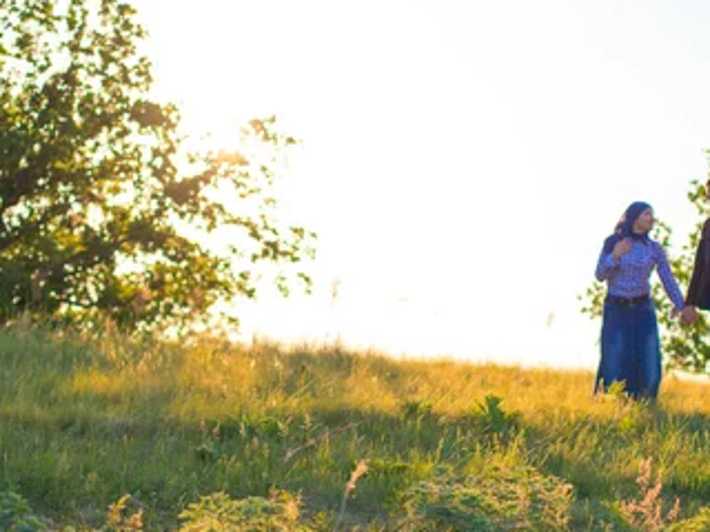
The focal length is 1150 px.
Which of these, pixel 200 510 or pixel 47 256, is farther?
pixel 47 256

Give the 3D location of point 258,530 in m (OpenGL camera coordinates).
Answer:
(-0.49, -1.35, -5.91)

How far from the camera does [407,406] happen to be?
9.72 metres

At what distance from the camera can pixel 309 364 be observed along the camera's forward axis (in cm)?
1211

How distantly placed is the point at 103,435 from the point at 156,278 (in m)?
17.1

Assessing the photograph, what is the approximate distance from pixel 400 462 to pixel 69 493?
210 cm

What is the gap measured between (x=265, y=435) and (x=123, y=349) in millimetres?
3891

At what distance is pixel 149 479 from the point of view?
728cm

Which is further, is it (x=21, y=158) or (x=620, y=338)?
(x=21, y=158)

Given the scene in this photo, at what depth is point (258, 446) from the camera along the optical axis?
814cm

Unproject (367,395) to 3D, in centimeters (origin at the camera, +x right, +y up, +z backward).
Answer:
(11, -113, -1006)

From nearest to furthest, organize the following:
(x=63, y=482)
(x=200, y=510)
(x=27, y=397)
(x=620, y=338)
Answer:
(x=200, y=510)
(x=63, y=482)
(x=27, y=397)
(x=620, y=338)

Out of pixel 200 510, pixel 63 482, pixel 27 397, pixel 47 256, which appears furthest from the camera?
pixel 47 256

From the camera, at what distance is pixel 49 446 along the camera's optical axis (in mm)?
7946

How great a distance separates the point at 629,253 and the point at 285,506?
245 inches

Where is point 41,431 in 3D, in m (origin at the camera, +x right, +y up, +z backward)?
(-2.24, -1.19, -8.51)

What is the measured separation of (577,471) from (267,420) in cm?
232

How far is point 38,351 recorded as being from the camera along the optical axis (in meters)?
11.7

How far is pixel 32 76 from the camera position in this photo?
2534 cm

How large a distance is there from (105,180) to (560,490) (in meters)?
20.0

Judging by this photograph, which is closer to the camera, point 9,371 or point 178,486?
point 178,486

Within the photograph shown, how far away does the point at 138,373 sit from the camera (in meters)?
10.6

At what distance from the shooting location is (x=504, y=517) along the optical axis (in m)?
6.17
